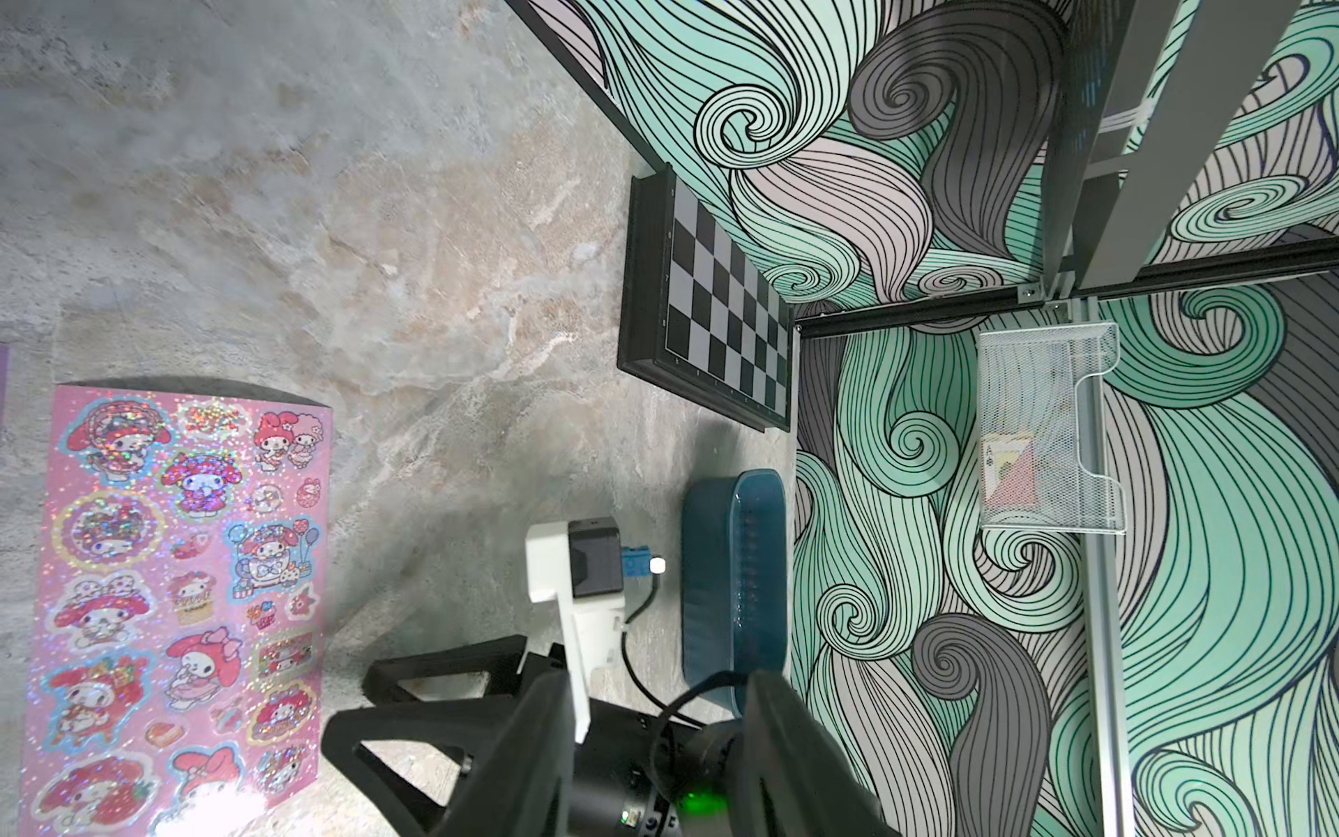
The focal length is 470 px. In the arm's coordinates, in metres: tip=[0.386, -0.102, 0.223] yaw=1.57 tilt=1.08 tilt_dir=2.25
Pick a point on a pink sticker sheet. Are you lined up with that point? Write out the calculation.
Pink sticker sheet: at (174, 675)
Going straight down, the gripper lands at: (276, 576)
Offset right in the image: about -0.031 m
Offset up in the image: about -0.032 m
Image right, in the arm's axes = (cos(yaw), sin(yaw)) = (cos(1.57), sin(1.57)) = (0.001, 1.000)
Image up, in the arm's axes = (-sin(yaw), cos(yaw)) = (-1.000, 0.001)
Move = offset right * image right + offset up * image up = -0.031 * (0.001, 1.000) + (-0.032) * (-1.000, 0.001) = (0.032, -0.031) m
Goal = tip + move = (0.386, -0.102) + (0.032, -0.031) = (0.418, -0.133) m
Distance to move = sqrt(0.032^2 + (-0.031)^2) = 0.045 m
Lined up (within 0.02 m)? 0.045 >= 0.02, so no
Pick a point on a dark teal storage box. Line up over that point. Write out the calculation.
Dark teal storage box: at (732, 562)
Going straight down, the gripper lands at: (276, 576)
Offset right in the image: about 0.352 m
Offset up in the image: about -0.033 m (measured parallel to the ground, though from here the point appears above the landing spot)
Image right, in the arm's axes = (cos(yaw), sin(yaw)) = (cos(1.57), sin(1.57)) = (0.001, 1.000)
Image up, in the arm's axes = (-sin(yaw), cos(yaw)) = (-1.000, 0.001)
Move = offset right * image right + offset up * image up = 0.352 * (0.001, 1.000) + (-0.033) * (-1.000, 0.001) = (0.033, 0.352) m
Goal = tip + move = (0.386, -0.102) + (0.033, 0.352) = (0.419, 0.250) m
Distance to move = sqrt(0.033^2 + 0.352^2) = 0.354 m
Already lined up (within 0.02 m)? 0.354 >= 0.02, so no
